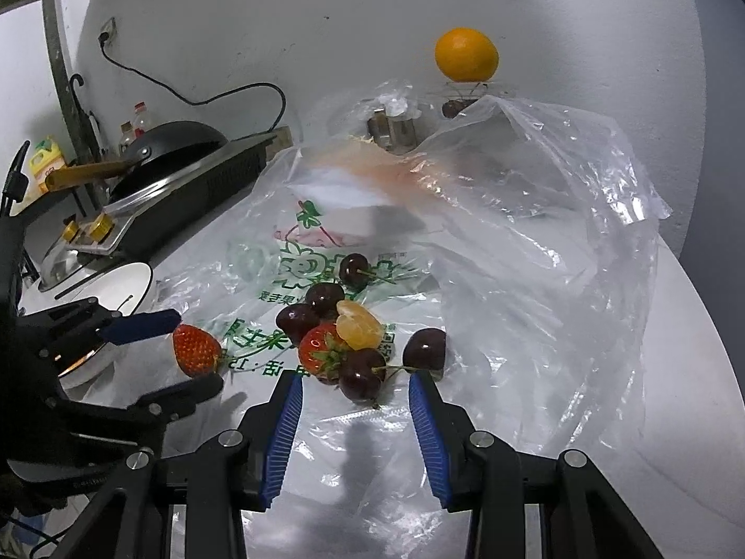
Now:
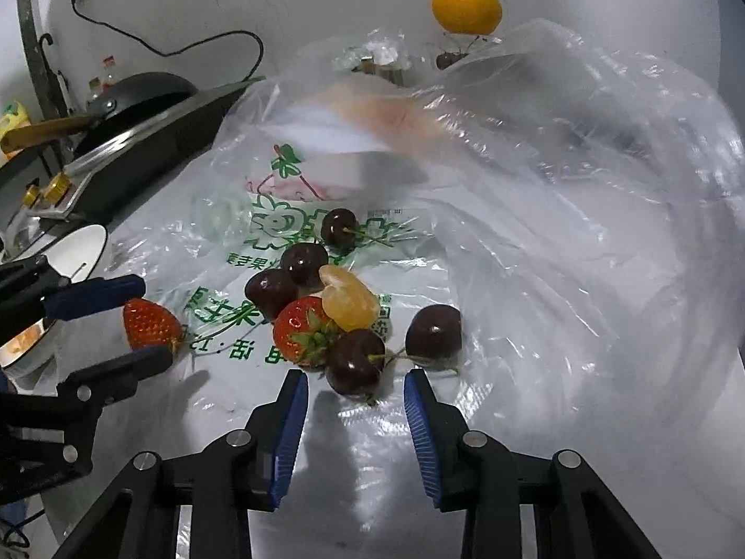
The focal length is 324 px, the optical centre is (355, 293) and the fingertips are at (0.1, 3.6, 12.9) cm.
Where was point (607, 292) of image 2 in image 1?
[565, 306]
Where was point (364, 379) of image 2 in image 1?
[370, 387]
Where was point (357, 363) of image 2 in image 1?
[363, 374]
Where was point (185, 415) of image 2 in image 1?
[228, 423]
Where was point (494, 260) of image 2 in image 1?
[474, 290]
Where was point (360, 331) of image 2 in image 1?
[366, 349]
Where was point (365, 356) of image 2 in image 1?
[369, 368]
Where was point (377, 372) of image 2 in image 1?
[378, 381]
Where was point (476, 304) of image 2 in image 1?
[460, 327]
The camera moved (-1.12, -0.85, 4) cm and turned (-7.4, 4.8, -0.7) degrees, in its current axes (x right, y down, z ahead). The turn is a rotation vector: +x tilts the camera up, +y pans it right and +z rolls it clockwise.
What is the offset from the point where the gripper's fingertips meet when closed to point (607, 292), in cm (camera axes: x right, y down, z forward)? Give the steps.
Match in image 1: (565, 306)
Lens distortion: too large to triangulate
Depth: about 15.9 cm
Right of the camera: about 16.0 cm
Down from the camera: about 0.0 cm
Offset = (right, down, depth) - fingertips = (16.0, 0.0, 15.9) - (0.1, 3.6, 12.9) = (15.9, -3.6, 3.0) cm
Between the fingers? no
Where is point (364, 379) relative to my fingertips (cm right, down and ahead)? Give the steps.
Match in image 1: (370, 387)
Lens distortion: small
Without the rotation = (370, 387) rotated by (7.4, -4.8, 0.7) degrees = (342, 343)
Shift in y = 343 - 379 = -36 px
Pixels from centre = 343 - 293 = 50 px
Depth = (focal length * move down - pixels from centre * move ahead) / shift = (324 * (-0.85) - 50 * 4) / (-36) = (-275.4 - 200) / (-36) = -475.4 / (-36) = 13.2 cm
Right of the camera = (x - centre x) * depth / focal length = (364 - 355) * 13.2 / 324 = 0.4 cm
Down from the camera = (y - centre y) * depth / focal length = (379 - 293) * 13.2 / 324 = 3.5 cm
Offset = (right, down, depth) - fingertips = (0.4, 3.5, 13.2) - (0.1, 3.6, 12.9) = (0.3, -0.1, 0.3) cm
Between the fingers? yes
